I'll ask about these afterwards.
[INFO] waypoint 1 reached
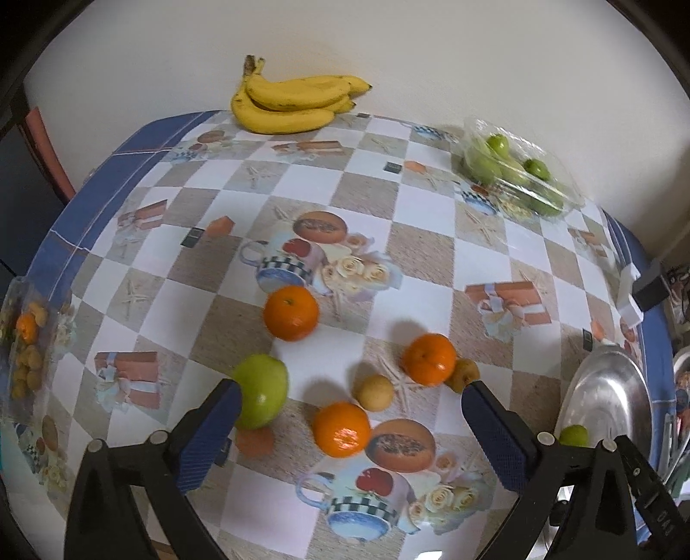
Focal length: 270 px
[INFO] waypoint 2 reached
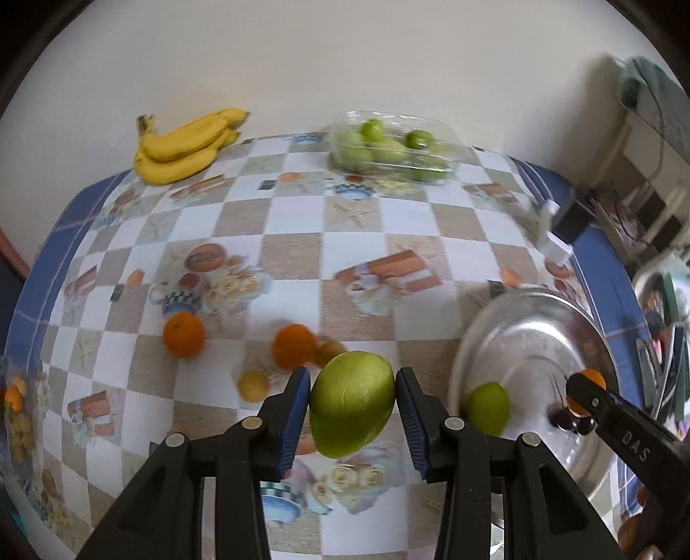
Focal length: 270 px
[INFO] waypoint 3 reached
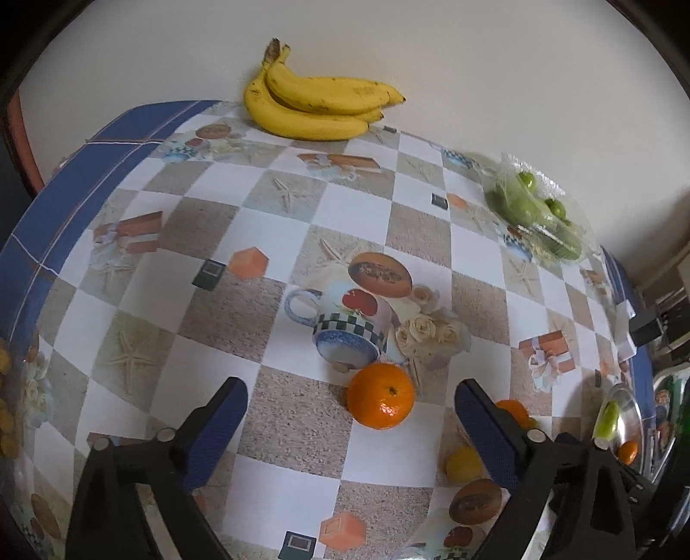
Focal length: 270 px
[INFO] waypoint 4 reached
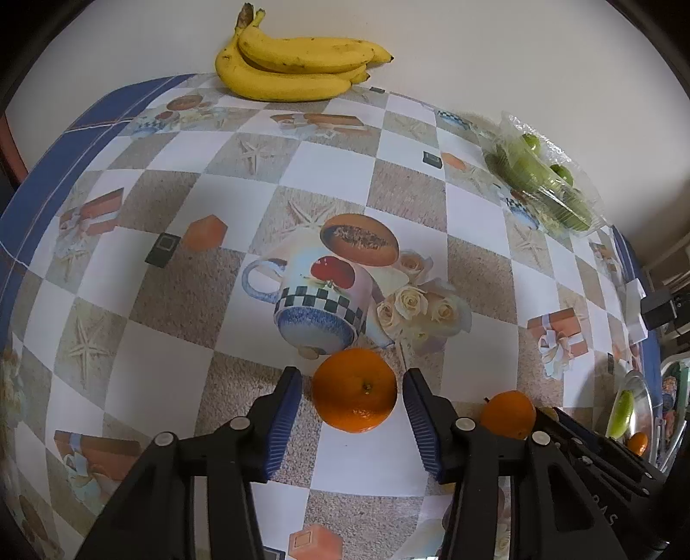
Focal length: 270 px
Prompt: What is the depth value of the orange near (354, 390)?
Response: roughly 10.5 cm

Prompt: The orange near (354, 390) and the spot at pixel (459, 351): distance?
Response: roughly 8.7 cm

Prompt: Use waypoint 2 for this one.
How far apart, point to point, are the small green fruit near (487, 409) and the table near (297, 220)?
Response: roughly 26.7 cm

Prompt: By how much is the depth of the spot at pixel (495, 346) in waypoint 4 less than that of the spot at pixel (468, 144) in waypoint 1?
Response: 11.6 cm

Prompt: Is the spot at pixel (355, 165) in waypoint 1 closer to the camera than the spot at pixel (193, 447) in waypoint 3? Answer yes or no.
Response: no

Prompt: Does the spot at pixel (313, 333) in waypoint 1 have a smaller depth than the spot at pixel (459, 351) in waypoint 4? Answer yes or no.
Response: no

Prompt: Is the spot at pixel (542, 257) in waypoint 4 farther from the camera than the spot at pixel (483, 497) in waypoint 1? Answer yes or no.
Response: yes

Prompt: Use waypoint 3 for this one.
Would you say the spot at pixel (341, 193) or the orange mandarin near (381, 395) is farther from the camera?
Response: the spot at pixel (341, 193)

